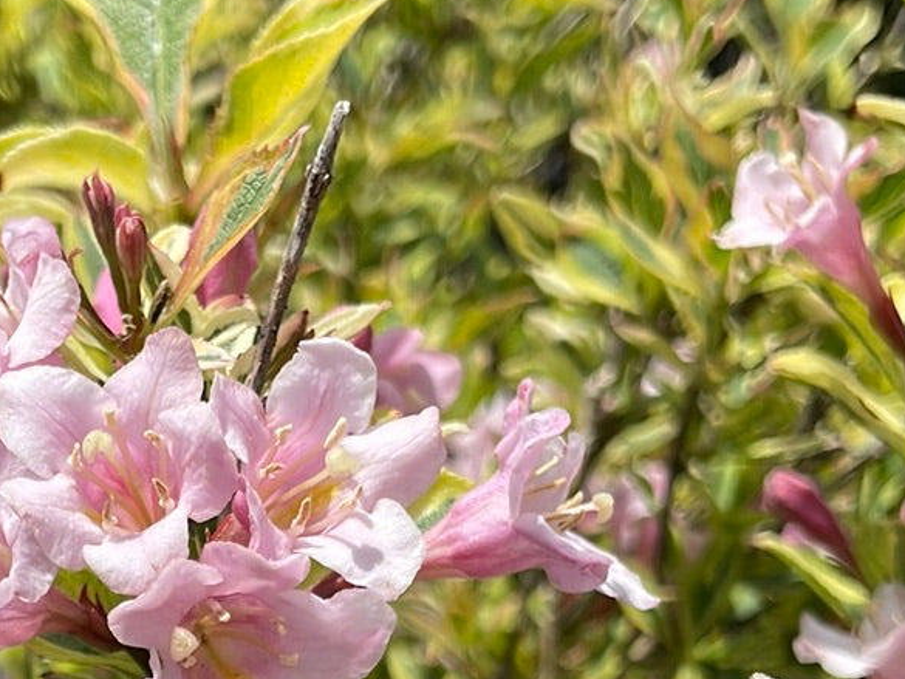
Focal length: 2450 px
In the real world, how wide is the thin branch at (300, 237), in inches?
The thin branch at (300, 237): about 0.1 in.
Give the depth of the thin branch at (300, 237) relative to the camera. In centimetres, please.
Depth: 29.4 cm.
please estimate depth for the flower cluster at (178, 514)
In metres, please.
It's roughly 0.287 m from the lens.
